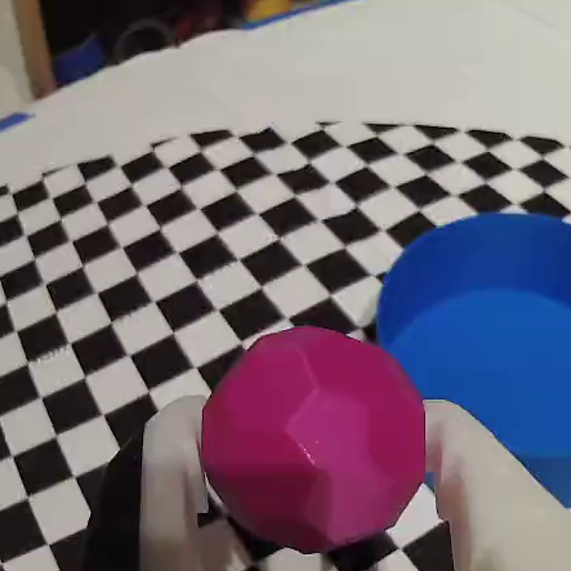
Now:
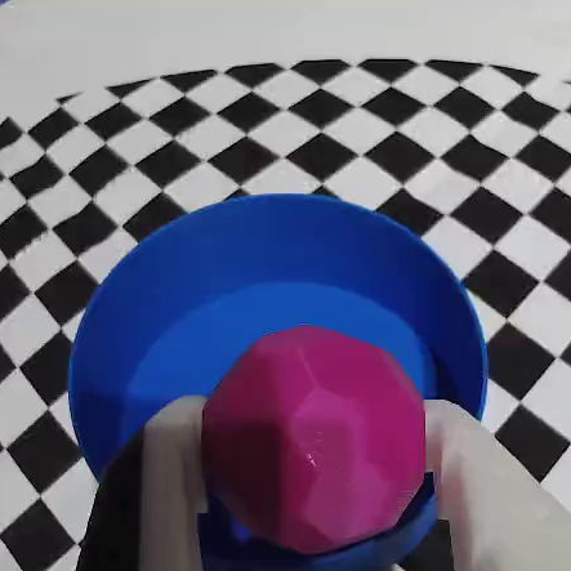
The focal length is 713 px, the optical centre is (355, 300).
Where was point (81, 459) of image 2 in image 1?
hidden
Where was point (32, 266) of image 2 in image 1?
[302, 245]
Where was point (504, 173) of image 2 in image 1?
out of view
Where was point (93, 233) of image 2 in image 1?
[359, 231]
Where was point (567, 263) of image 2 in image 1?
out of view
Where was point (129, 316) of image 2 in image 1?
[411, 286]
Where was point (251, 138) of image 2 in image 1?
[490, 186]
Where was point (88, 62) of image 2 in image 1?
[343, 99]
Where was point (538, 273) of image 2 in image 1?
out of view
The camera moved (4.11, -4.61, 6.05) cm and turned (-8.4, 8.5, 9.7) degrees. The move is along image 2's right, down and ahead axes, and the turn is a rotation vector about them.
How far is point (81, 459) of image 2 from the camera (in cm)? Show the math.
Match in image 1: hidden, so can't triangulate
Depth by eye ≈ 18.9 cm
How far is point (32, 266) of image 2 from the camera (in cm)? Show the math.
Match in image 1: (302, 245)
Lens distortion: too large to triangulate
Depth by eye ≈ 22.8 cm
